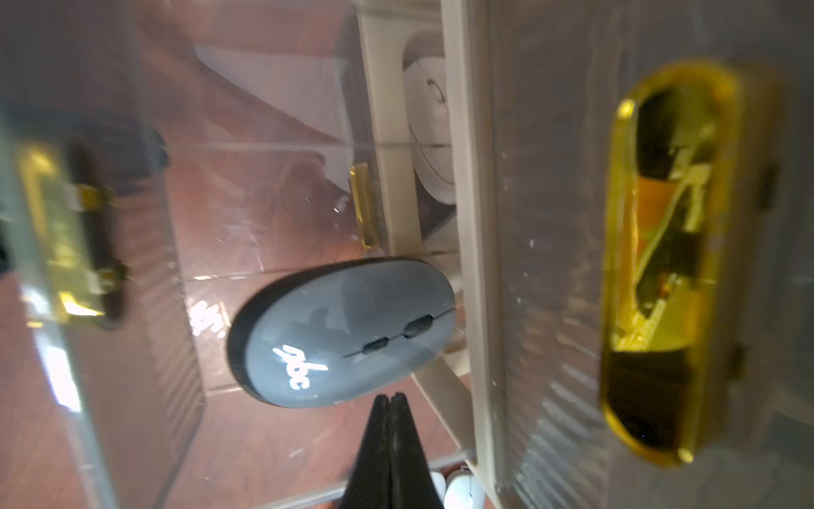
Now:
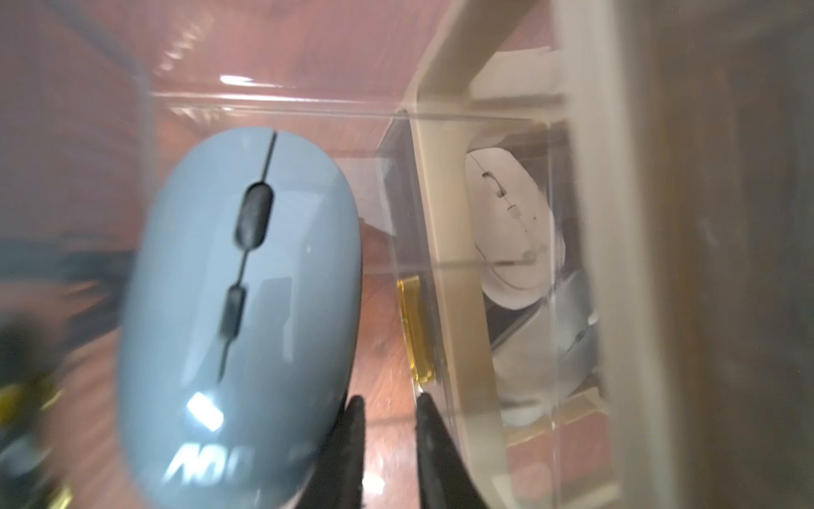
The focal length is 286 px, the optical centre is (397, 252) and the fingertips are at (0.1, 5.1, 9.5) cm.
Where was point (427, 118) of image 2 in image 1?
[372, 14]
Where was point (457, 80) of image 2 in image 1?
out of view
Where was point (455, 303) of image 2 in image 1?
[393, 181]
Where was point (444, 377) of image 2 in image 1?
[385, 241]
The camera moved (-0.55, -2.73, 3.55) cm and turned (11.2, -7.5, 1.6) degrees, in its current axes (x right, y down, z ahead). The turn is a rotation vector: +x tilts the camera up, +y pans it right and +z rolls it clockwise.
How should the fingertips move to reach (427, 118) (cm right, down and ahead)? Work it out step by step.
Same point in image 1: (372, 14)
Lens distortion: small, but non-square pixels can throw off triangulation
Depth ≈ 11.0 cm
Right of the camera ≈ 1.2 cm
Down from the camera ≈ -4.8 cm
Offset = (right, down, depth) - fingertips = (1.2, -4.8, 11.0) - (0.1, 5.1, 9.5) = (1.1, -9.9, 1.5) cm
Is that point where the fingertips would close? no
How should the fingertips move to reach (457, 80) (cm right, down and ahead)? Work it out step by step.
Same point in image 1: out of view, so can't triangulate
Depth ≈ 10.2 cm
Right of the camera ≈ 2.2 cm
Down from the camera ≈ -5.7 cm
Offset = (right, down, depth) - fingertips = (2.2, -5.7, 10.2) - (0.1, 5.1, 9.5) = (2.1, -10.8, 0.7) cm
Is that point where the fingertips would close? no
